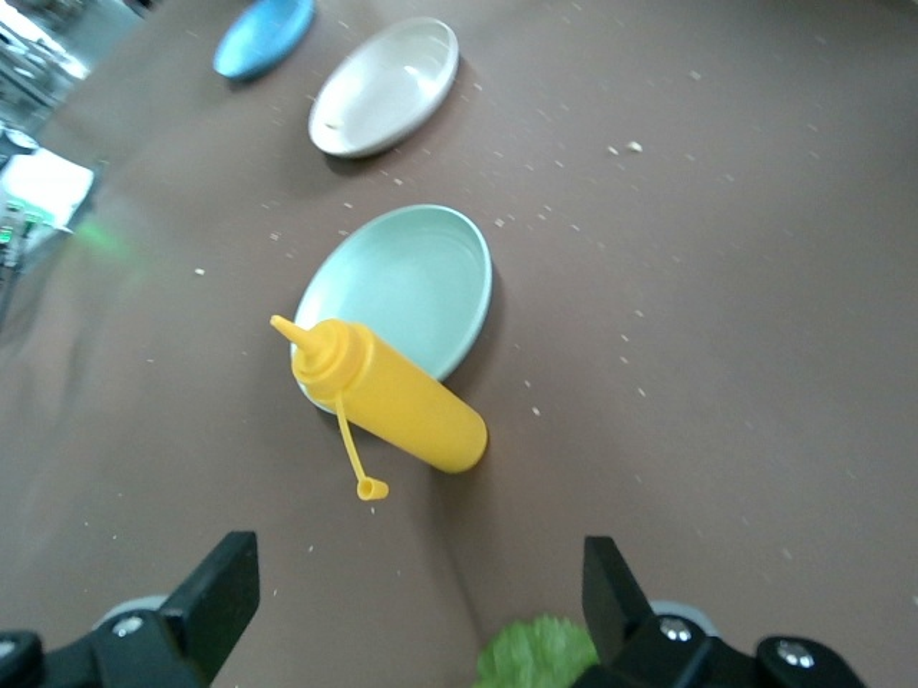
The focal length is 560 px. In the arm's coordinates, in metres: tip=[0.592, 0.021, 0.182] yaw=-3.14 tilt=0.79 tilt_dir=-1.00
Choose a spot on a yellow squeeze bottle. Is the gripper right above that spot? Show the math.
Yellow squeeze bottle: pixel (352, 373)
Going straight down, the gripper lands at: (605, 601)
Error right in the image: about -0.071 m
Error up in the image: about 0.096 m
Image right, in the arm's axes = (cos(yaw), sin(yaw)) = (cos(-3.14), sin(-3.14)) = (-1.000, -0.002)
Image up, in the arm's axes = (-sin(yaw), cos(yaw)) = (0.002, -1.000)
Move = error right * image right + error up * image up = -0.071 * (-1.000, -0.002) + 0.096 * (0.002, -1.000) = (0.071, -0.096) m
New position = tip + move = (0.592, 0.021) + (0.071, -0.096) = (0.663, -0.075) m
Distance to move = sqrt(0.071^2 + (-0.096)^2) = 0.119 m
Lined up (within 0.02 m)? 0.119 >= 0.02, so no
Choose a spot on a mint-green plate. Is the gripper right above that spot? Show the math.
Mint-green plate: pixel (409, 275)
Going straight down, the gripper lands at: (605, 601)
Error right in the image: about -0.135 m
Error up in the image: about 0.271 m
Image right, in the arm's axes = (cos(yaw), sin(yaw)) = (cos(-3.14), sin(-3.14)) = (-1.000, -0.002)
Image up, in the arm's axes = (-sin(yaw), cos(yaw)) = (0.002, -1.000)
Move = error right * image right + error up * image up = -0.135 * (-1.000, -0.002) + 0.271 * (0.002, -1.000) = (0.136, -0.271) m
New position = tip + move = (0.592, 0.021) + (0.136, -0.271) = (0.728, -0.250) m
Distance to move = sqrt(0.136^2 + (-0.271)^2) = 0.303 m
Lined up (within 0.02 m)? 0.303 >= 0.02, so no
